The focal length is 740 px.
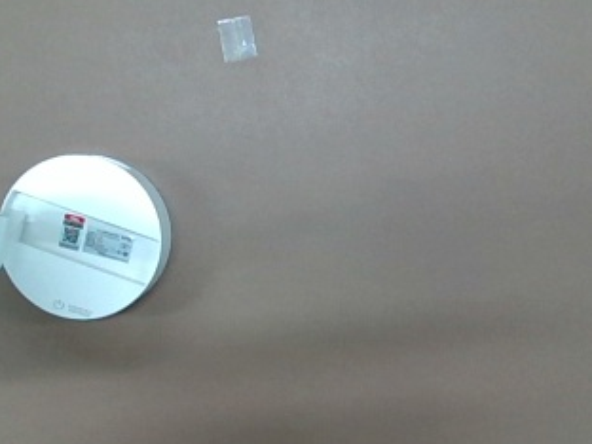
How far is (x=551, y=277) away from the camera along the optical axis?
21.50 inches

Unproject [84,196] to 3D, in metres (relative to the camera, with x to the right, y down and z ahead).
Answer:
(-0.147, -0.017, 0.513)

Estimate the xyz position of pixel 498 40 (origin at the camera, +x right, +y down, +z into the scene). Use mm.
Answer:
(144, -128, 535)

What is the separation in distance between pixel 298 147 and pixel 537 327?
0.224 meters

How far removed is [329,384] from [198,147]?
202 millimetres

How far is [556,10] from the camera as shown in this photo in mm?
533

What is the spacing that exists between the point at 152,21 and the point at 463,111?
23.2 centimetres

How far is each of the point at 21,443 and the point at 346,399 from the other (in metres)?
0.255

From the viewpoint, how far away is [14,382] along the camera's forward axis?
55.5 centimetres

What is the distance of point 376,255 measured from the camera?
546mm

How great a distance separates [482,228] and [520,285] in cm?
5.2

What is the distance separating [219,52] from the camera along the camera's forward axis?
537mm

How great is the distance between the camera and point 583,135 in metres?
0.539

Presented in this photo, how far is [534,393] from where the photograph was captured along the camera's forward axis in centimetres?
55.1

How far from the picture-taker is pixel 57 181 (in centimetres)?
51.2

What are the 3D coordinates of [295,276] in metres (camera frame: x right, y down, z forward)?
(-0.001, 0.041, 0.547)

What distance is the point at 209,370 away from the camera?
0.553 metres
